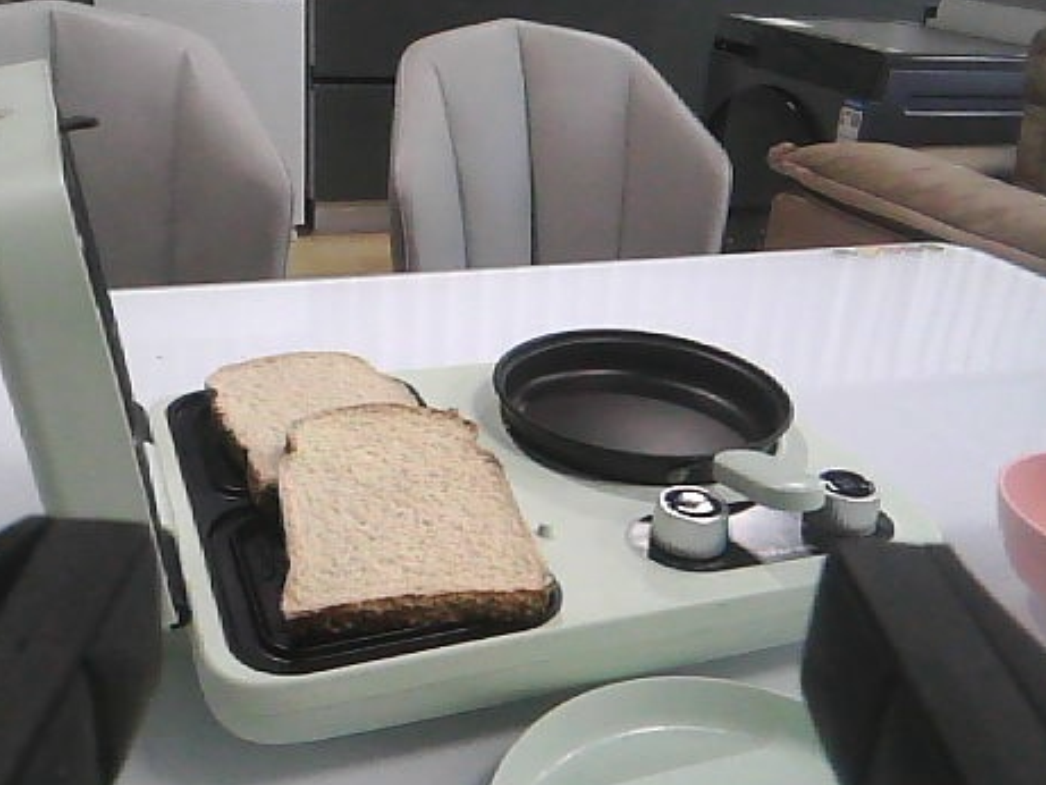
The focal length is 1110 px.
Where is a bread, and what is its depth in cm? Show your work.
Position in the image: (407, 534)
Edges: (284, 524), (517, 510)
Span in pixels = √((517 - 284)² + (524 - 510)²) = 233 px
True span ≈ 10.1 cm
Distance = focal length · true span / span in pixels = 1110 · 10.1 / 233 = 48.1 cm
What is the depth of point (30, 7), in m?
1.301
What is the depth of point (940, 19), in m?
2.844
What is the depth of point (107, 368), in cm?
33.3
